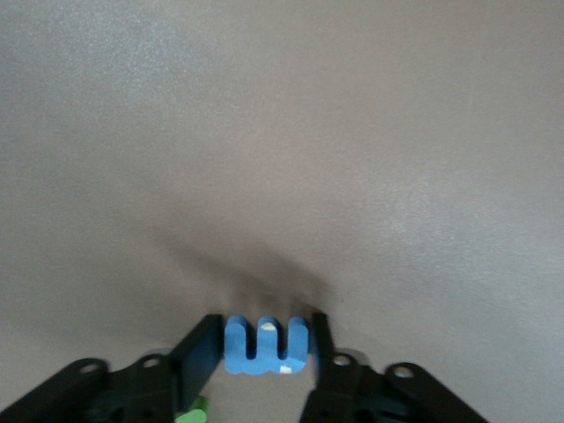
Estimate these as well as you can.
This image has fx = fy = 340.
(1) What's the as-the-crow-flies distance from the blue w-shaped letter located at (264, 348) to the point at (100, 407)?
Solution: 66mm.
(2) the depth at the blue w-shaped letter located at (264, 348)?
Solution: 148mm.
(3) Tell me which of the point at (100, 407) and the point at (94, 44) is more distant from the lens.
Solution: The point at (94, 44).
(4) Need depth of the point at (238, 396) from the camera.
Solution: 159mm.
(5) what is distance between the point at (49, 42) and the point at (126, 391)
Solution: 131mm.
